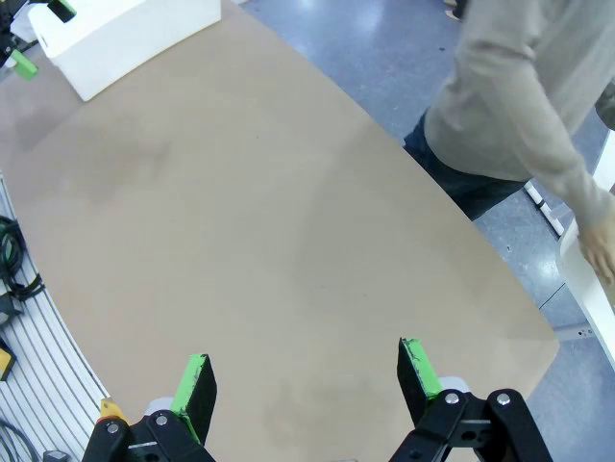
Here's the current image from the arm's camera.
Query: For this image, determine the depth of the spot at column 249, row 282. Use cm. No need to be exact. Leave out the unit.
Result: 47
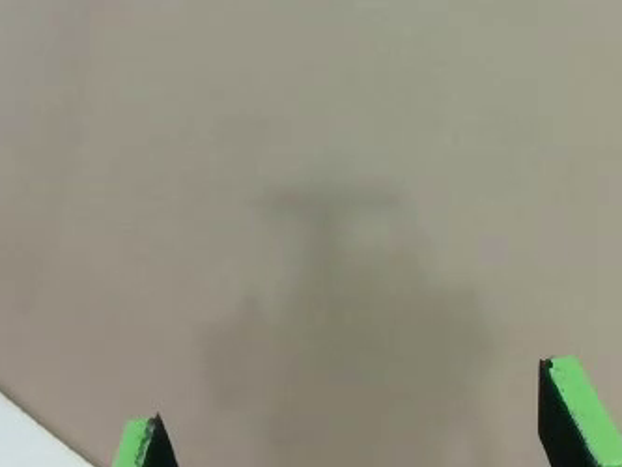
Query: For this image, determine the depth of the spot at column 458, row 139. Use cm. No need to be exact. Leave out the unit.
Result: 41
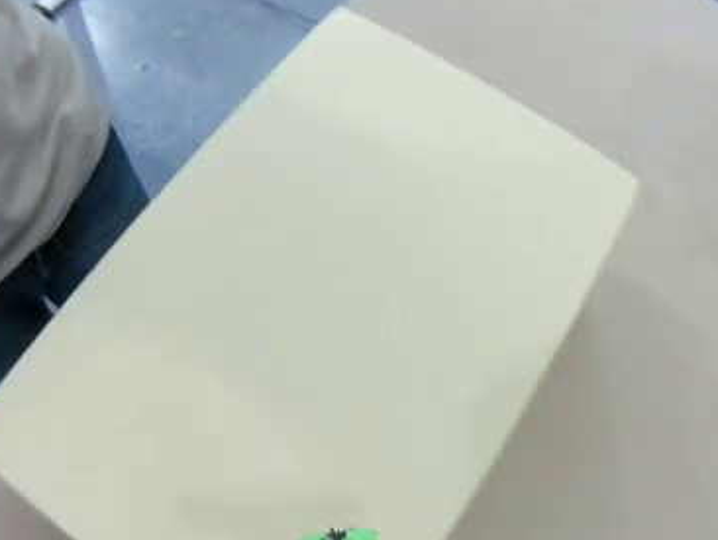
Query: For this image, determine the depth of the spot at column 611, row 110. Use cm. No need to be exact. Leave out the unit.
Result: 58
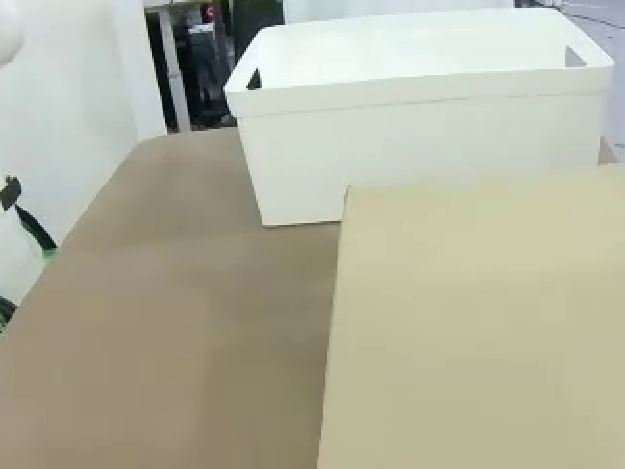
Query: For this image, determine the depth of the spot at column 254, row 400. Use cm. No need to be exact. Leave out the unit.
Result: 47
